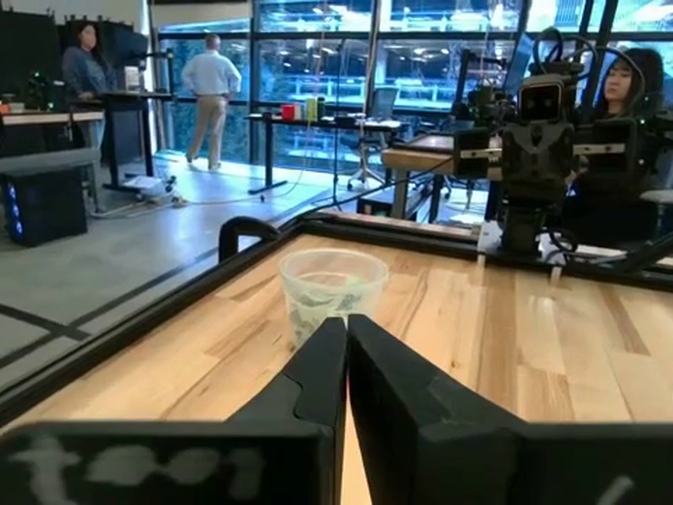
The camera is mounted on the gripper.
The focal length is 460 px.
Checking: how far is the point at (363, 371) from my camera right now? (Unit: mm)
Around 85 millimeters.
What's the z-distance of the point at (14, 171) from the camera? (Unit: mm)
Around 2842 millimeters.
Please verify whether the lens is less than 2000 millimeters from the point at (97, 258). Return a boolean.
False
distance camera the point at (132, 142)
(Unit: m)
Around 4.306 meters.
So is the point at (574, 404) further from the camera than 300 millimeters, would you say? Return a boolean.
True
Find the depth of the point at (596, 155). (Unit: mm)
Around 521 millimeters.
